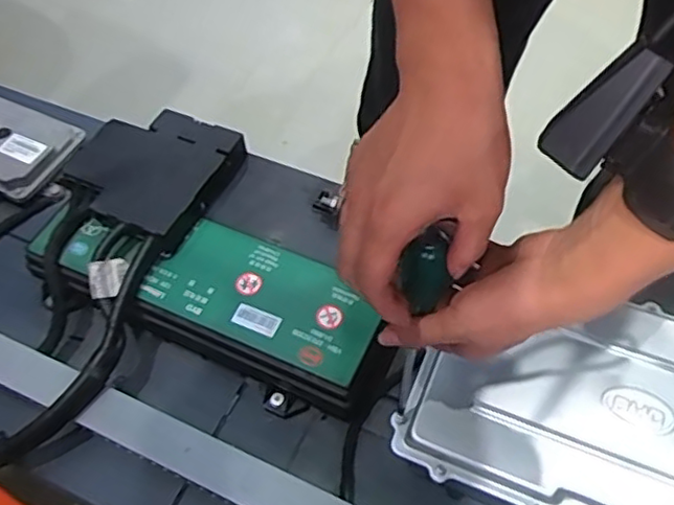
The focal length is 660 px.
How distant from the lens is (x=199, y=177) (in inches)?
25.26

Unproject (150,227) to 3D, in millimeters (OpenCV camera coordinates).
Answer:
(-171, -23, 602)

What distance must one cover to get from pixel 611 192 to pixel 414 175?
10.1 cm

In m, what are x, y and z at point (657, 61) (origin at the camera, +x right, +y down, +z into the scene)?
(0.146, -0.087, 0.301)

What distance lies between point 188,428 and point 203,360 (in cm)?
8.9

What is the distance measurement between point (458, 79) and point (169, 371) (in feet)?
1.409

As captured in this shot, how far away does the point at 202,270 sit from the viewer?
0.619m

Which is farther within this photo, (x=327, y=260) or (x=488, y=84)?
(x=327, y=260)

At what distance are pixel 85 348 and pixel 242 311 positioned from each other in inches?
7.16

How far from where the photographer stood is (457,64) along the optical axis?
0.321m

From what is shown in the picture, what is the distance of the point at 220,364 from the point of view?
24.79 inches

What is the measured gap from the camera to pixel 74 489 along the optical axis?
0.579 m

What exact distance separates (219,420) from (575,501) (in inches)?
12.27

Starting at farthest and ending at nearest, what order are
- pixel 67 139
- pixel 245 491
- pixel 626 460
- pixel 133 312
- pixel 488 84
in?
1. pixel 67 139
2. pixel 133 312
3. pixel 245 491
4. pixel 626 460
5. pixel 488 84

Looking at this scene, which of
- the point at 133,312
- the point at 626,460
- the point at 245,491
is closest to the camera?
the point at 626,460

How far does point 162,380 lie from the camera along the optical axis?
24.72 inches

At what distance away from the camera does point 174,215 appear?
0.614 m

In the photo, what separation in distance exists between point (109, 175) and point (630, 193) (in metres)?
0.493

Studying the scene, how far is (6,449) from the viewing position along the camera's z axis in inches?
21.93

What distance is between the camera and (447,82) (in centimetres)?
32.5

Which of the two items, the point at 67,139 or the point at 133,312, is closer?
the point at 133,312

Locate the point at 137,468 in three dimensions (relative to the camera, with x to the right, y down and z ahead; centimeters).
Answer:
(-17.7, 19.2, 58.6)

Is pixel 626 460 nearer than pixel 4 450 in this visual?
Yes
